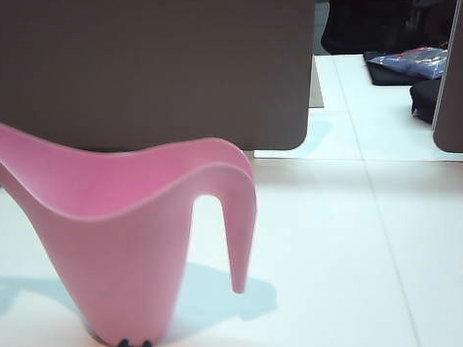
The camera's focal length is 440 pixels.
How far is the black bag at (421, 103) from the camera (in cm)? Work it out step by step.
Physical span ≈ 8.3 cm
Edges: (418, 118), (426, 80)
Apparent span = √((426 − 418)² + (118 − 80)²) = 39 px
Distance = focal length × physical span ÷ apparent span = 440 × 8.3 ÷ 39 = 93.6 cm
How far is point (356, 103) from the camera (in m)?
1.032
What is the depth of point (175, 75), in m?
0.765
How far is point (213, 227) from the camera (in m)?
0.652
